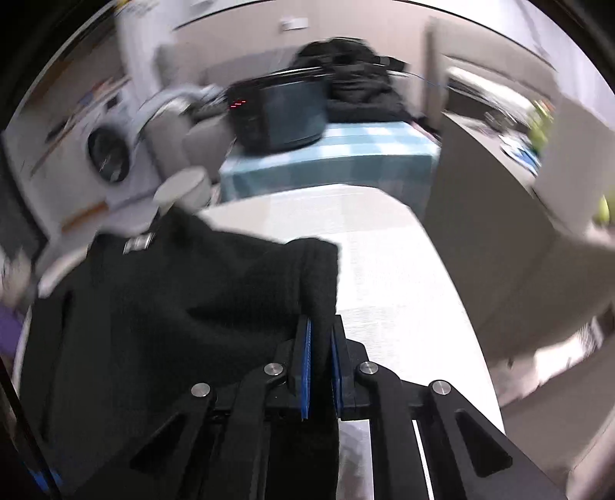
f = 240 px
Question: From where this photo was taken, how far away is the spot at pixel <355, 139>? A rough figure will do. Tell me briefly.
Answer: Roughly 67 centimetres from the viewpoint.

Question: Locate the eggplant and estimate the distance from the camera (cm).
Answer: I don't see any eggplant in this image.

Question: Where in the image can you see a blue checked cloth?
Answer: <346, 153>

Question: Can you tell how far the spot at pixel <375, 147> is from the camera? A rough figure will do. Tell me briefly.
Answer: Roughly 62 centimetres.

